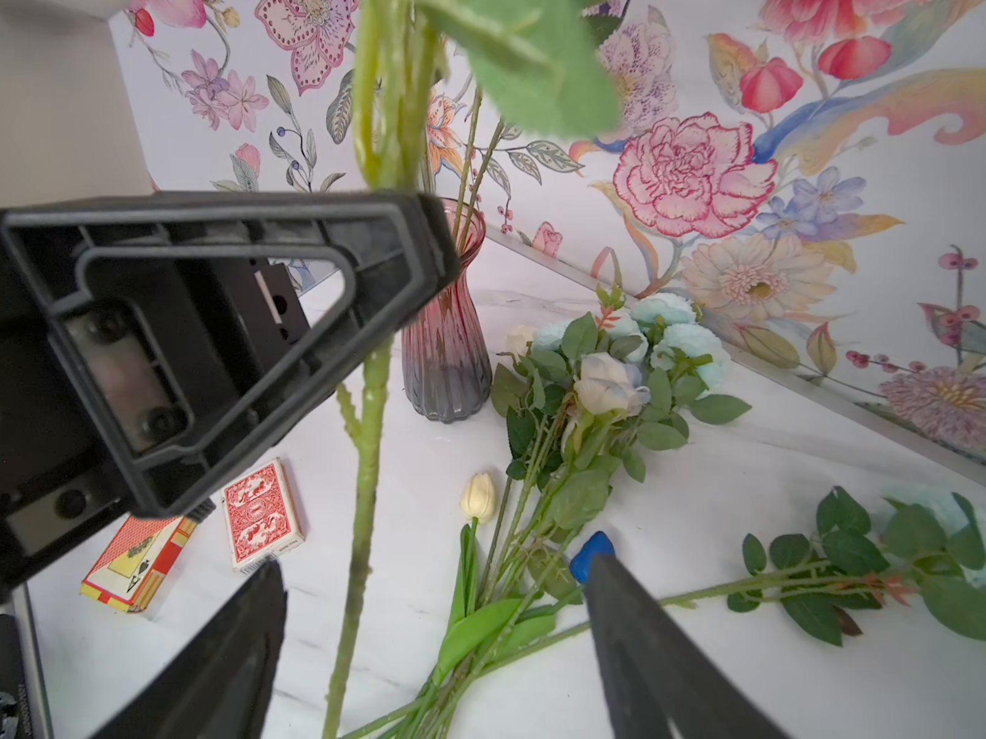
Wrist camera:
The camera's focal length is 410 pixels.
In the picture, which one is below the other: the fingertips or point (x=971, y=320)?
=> the fingertips
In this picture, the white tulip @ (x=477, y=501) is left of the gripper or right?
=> right
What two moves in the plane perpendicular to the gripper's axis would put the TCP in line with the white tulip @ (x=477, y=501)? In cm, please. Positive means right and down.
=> [3.9, 20.6]
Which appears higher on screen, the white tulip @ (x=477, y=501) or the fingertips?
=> the white tulip @ (x=477, y=501)
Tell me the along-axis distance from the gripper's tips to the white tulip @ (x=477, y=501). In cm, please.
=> 23.3
